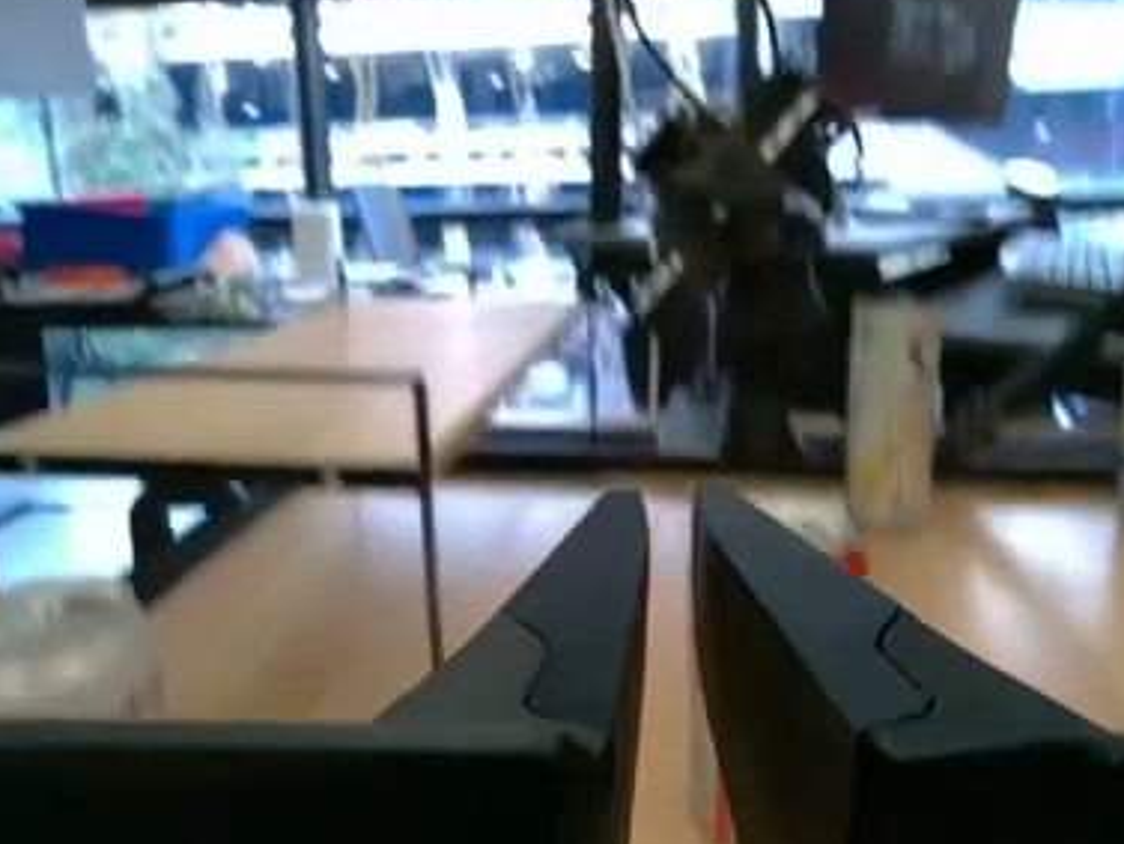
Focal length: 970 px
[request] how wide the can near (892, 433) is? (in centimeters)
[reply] 5.8 centimeters.
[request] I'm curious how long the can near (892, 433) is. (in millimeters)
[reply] 157 millimeters.
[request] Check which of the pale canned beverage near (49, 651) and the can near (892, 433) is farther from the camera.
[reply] The can.
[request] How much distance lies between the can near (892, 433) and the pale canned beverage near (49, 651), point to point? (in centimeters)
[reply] 51.3 centimeters.
